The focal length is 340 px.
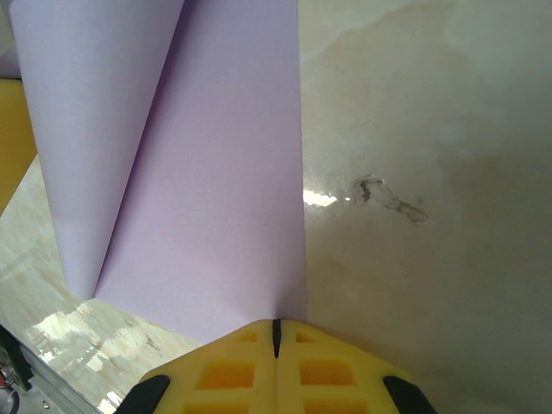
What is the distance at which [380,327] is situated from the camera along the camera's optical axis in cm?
7.5

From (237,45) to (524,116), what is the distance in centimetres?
5.0

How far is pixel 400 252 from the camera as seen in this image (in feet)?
0.213

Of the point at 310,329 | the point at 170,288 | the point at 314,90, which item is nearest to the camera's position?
the point at 314,90

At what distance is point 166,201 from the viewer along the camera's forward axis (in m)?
0.097

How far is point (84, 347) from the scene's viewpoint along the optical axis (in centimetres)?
20.1

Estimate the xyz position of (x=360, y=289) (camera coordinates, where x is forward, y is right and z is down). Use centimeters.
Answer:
(7.4, 1.8, 1.7)

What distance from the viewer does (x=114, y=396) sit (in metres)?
0.209

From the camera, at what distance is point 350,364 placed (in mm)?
68

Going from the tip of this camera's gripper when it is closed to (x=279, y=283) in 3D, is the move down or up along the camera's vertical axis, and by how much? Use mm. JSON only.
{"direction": "up", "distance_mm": 17}

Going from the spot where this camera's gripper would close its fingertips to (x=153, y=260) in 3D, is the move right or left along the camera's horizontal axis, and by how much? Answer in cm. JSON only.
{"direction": "left", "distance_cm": 4.2}

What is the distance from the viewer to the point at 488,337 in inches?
2.45

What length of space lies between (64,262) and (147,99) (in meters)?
0.081

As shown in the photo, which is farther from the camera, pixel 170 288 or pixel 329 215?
pixel 170 288

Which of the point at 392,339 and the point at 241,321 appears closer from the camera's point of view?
the point at 392,339

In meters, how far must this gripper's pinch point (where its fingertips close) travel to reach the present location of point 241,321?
0.014

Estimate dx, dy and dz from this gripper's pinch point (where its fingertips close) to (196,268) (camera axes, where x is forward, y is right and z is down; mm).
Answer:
(10, -25, -18)

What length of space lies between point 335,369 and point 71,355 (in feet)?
0.742

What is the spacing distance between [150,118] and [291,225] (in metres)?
0.046

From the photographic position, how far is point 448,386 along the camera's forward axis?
71mm

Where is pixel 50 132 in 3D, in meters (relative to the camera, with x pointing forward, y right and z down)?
(0.079, -0.053, -0.018)

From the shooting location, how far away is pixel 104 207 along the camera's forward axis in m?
0.099

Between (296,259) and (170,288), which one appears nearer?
(296,259)

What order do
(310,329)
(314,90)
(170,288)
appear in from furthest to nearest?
(170,288) > (310,329) > (314,90)

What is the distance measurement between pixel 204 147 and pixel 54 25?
0.036m

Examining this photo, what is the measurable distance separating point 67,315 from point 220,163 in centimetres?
17.2

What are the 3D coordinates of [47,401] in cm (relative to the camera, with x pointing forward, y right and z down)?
(32.1, -21.8, 18.2)
